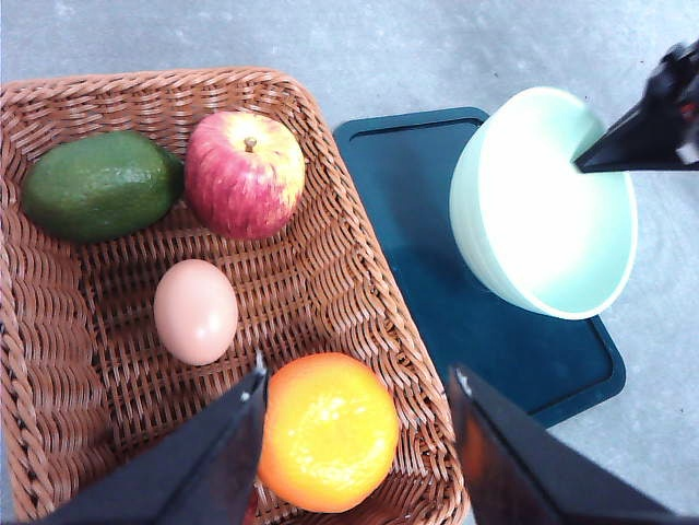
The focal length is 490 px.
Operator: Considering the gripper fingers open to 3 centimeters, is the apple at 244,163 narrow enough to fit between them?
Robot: No.
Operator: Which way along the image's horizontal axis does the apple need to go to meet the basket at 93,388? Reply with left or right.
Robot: Left.
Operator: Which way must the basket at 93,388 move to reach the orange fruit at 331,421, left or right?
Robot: Right.
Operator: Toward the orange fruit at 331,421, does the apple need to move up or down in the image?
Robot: Down.
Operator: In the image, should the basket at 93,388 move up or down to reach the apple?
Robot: Up.
